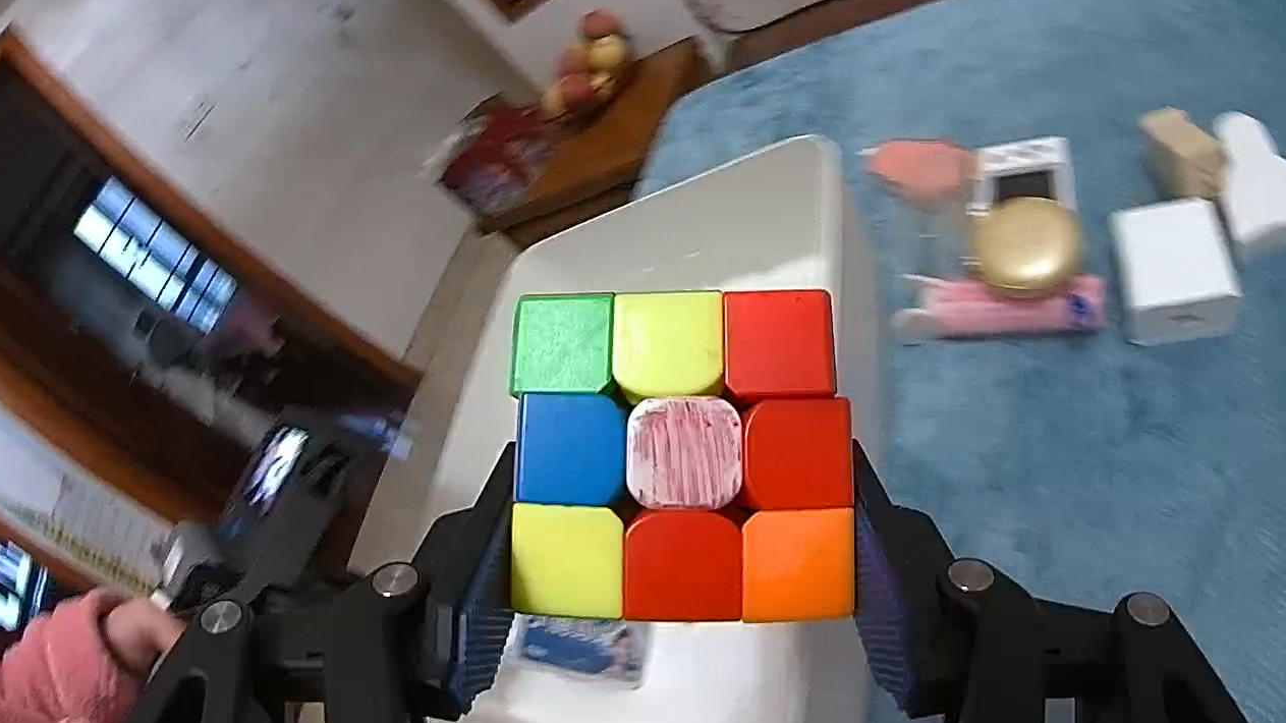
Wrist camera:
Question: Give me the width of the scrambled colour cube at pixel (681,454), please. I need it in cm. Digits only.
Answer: 5.3

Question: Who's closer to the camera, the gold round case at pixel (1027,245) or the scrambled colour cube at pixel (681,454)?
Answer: scrambled colour cube

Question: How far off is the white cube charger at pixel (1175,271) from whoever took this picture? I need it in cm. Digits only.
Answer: 20.3

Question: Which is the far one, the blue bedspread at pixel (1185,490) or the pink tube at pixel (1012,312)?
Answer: pink tube

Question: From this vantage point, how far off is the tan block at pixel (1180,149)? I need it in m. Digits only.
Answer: 0.212

